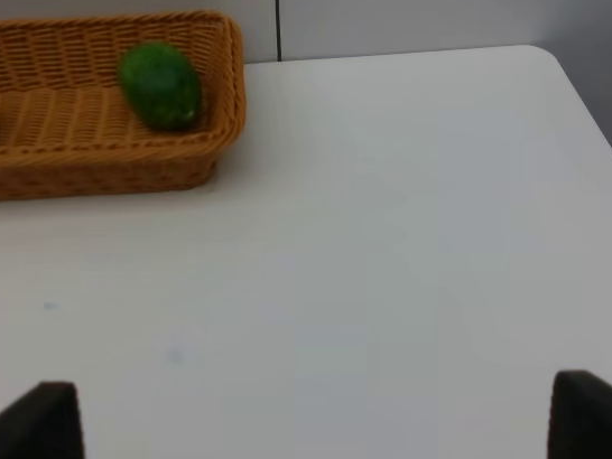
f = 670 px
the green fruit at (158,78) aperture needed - 2.4 inches
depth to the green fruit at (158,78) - 22.0 inches
